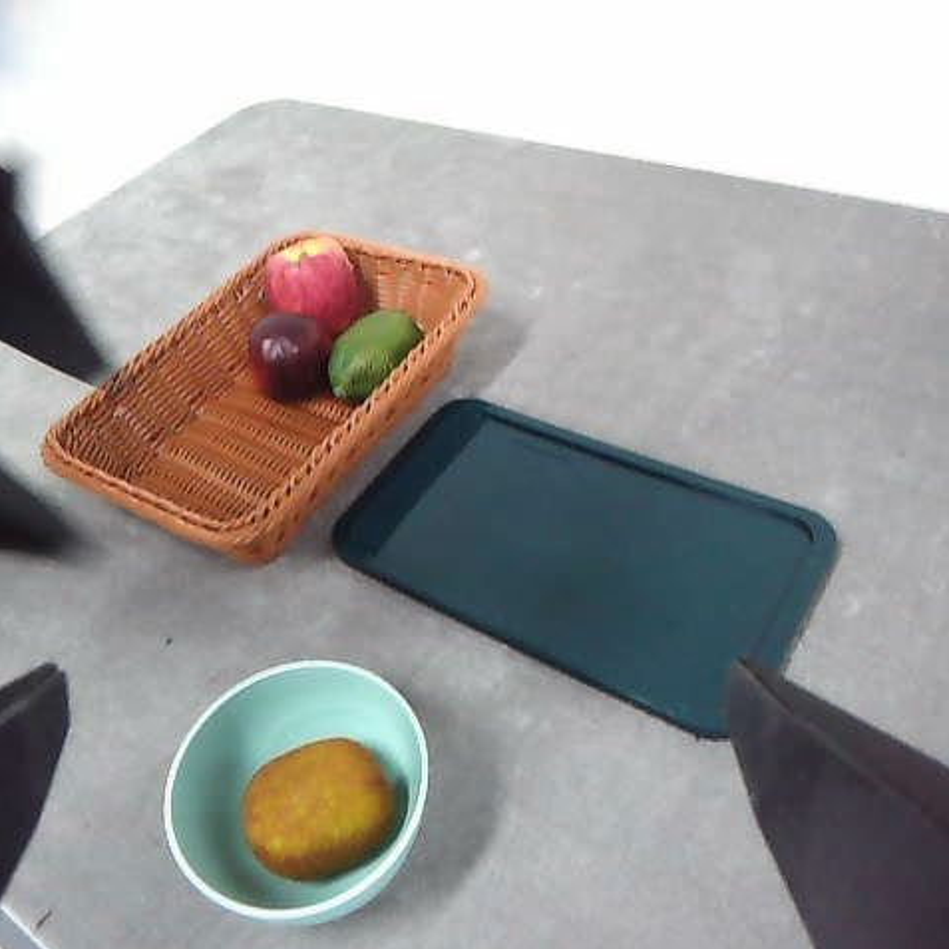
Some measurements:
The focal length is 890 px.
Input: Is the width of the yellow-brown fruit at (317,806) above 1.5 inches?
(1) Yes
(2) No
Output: 1
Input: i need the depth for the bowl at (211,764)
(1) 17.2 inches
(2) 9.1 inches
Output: 1
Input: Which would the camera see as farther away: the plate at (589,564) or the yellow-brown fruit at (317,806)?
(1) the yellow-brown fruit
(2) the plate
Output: 2
